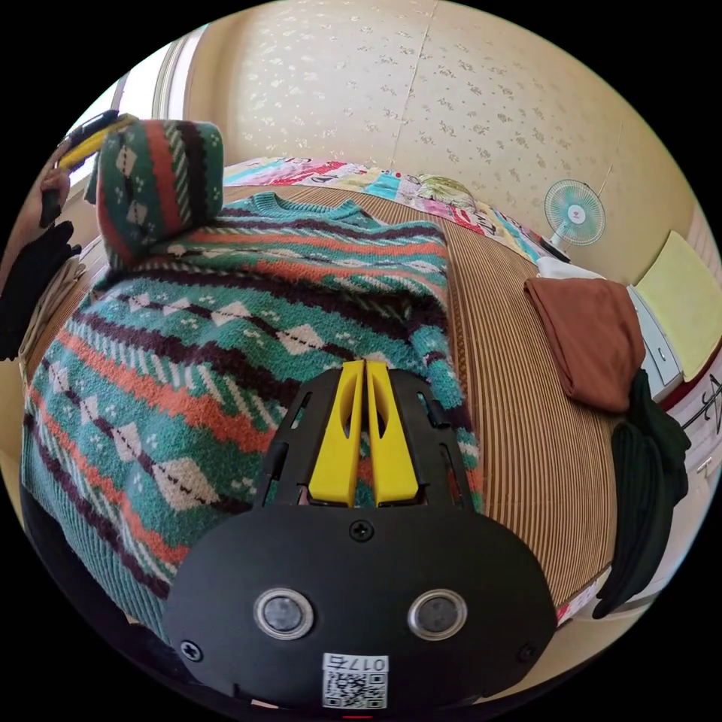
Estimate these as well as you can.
Pixel (512,449) — depth in cm? No need to be exact. Don't use digits.
seventeen centimetres
Tell me the distance from the viewpoint to pixel (241,257). I need it in cm. No need to be exact. Don't use digits.
twenty centimetres
what is distance of pixel (255,366) to the camera
I need it in cm. No need to be exact. Don't use digits.
fifteen centimetres
Depth of pixel (338,553) from the viewer in cm? No need to be exact. Don't use digits.
four centimetres
Distance of pixel (241,257) relative to pixel (255,366) in cm? No need to be exact. Don't use digits.
fourteen centimetres
Determine the distance from pixel (306,347) to pixel (334,457). I need it in cm. No need to be exact. Don't use digits.
twelve centimetres
Compute the depth of pixel (280,499) in camera coordinates. I need it in cm. No need to be exact. Don't use digits.
six centimetres
